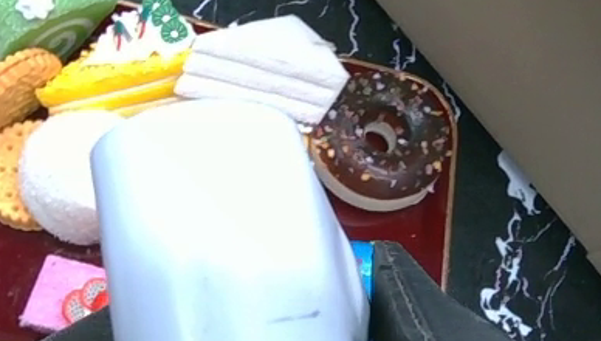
sensor-to-spot at (x=135, y=191) distance (inches) = 4
the spot at (x=288, y=234) z distance from camera (inches) = 4
depth excess of the spot at (x=48, y=192) over the spot at (x=183, y=316) (inches) = 7
camera-nearest of the spot at (x=398, y=110) and the spot at (x=501, y=284) = spot at (x=398, y=110)
depth at the spot at (x=397, y=192) (inches) = 11
